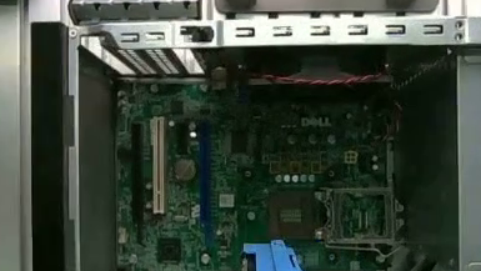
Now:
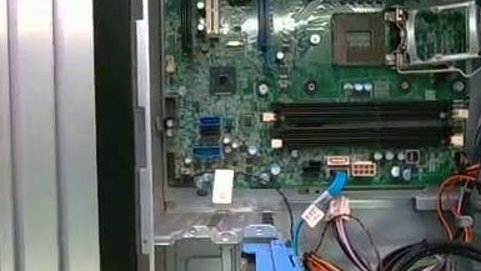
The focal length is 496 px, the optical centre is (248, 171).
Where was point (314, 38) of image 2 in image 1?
[250, 215]
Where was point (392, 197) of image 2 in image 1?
out of view
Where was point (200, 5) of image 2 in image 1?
[148, 186]
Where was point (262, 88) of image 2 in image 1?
[205, 257]
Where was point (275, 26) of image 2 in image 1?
[216, 203]
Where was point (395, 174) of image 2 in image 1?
out of view
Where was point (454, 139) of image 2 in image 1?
out of view
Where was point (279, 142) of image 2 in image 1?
out of view
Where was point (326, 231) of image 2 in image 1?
out of view
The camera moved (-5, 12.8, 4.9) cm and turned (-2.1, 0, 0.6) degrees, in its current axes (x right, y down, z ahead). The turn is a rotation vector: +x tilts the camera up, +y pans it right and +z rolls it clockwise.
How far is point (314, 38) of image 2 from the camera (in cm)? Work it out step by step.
Match in image 1: (250, 215)
Lens distortion: small
Corrected for the turn = (250, 215) rotated by (2.1, 0, -0.6) degrees = (250, 197)
Shift in y = 197 - 38 = 159 px
Pixels from centre = 197 - 171 = 26 px
Depth = (focal length × move down - pixels from centre × move ahead) / shift = (496 × 12.8 - 26 × 4.9) / 159 = (6348.8 - 127.4) / 159 = 6221.4 / 159 = 39.1 cm
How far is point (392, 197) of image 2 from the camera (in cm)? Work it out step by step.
Match in image 1: out of view, so can't triangulate
Depth ≈ 40.9 cm
